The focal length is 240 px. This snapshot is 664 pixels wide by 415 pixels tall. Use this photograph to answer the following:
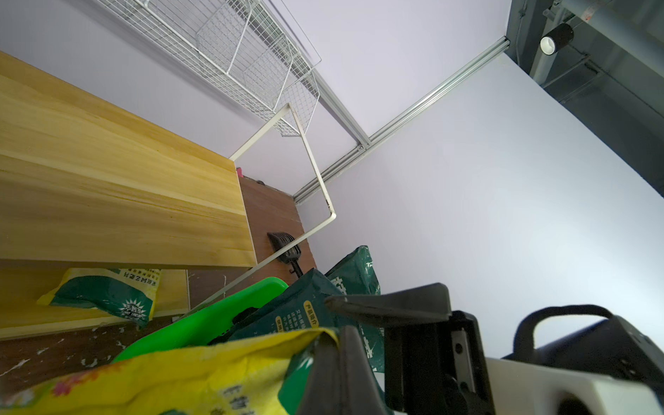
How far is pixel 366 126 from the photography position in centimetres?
88.4

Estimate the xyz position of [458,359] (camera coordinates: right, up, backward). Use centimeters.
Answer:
(7.2, -8.1, -13.6)

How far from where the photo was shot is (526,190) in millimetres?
704

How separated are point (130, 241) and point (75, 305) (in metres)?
0.157

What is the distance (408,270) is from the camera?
800 millimetres

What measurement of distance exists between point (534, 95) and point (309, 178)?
80.6cm

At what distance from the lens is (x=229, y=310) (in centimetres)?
44.5

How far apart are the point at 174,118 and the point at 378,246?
0.709 metres

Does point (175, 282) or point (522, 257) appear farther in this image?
point (522, 257)

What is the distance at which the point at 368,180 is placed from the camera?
933 millimetres

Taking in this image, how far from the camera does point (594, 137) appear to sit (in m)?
0.656

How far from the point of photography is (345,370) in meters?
0.072

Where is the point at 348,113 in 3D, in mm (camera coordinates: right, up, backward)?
(56, 292, -787)

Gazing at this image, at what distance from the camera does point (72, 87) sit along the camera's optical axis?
0.259 meters

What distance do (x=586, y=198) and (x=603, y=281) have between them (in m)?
0.201

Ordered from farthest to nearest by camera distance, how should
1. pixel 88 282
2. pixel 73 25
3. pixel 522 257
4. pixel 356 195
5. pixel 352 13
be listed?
pixel 356 195 > pixel 522 257 > pixel 352 13 > pixel 73 25 > pixel 88 282

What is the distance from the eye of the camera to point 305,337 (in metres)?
0.096

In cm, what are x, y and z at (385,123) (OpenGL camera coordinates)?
(20.5, 30.1, -91.0)

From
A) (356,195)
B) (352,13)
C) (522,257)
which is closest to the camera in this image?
(352,13)

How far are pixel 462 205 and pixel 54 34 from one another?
0.996 meters

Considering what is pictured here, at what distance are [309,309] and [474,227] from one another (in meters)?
0.665

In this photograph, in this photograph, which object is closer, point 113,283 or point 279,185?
point 113,283

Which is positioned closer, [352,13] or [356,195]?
[352,13]
